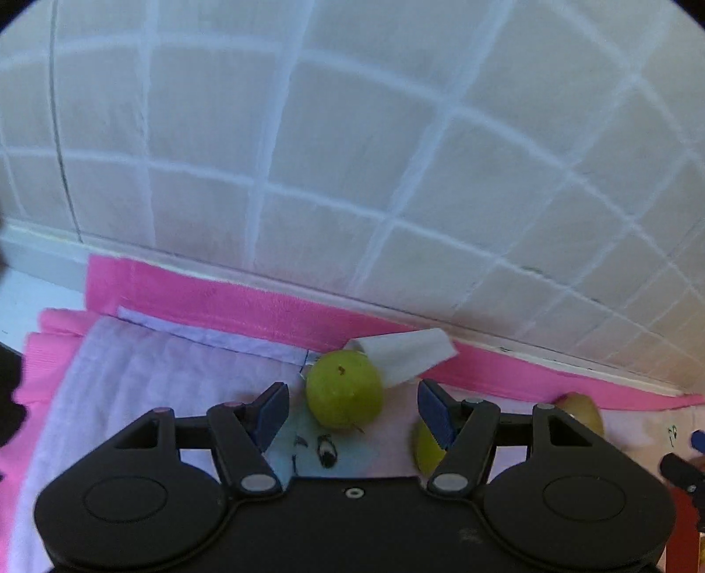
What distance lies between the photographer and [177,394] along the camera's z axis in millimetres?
160

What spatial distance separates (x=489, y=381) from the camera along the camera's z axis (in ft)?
0.819

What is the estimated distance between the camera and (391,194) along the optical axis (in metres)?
0.164

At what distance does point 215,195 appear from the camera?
0.546 ft

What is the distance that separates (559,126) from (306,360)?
20.3 centimetres

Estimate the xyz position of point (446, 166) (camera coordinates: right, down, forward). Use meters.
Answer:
(0.046, -0.071, 0.148)

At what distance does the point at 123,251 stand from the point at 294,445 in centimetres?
17.6

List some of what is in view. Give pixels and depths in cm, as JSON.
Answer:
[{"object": "white paper tag", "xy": [409, 355], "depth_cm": 21.2}, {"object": "lilac cloth", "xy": [131, 375], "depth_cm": 15.0}, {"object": "green round fruit", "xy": [344, 389], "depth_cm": 17.7}, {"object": "brown kiwi", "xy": [584, 410], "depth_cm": 23.1}, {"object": "pink towel", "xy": [220, 303], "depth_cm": 19.5}]

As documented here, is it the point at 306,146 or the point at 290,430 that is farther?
the point at 290,430

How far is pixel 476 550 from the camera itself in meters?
0.041

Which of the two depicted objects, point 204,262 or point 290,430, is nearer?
point 290,430

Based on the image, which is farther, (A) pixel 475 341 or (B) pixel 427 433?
(A) pixel 475 341

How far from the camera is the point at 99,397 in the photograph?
130 mm

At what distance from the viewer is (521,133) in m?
0.128

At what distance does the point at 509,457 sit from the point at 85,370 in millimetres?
299

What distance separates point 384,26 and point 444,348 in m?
0.193

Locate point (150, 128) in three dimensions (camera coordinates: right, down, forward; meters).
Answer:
(-0.108, -0.095, 0.130)

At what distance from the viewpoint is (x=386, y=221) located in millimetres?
178
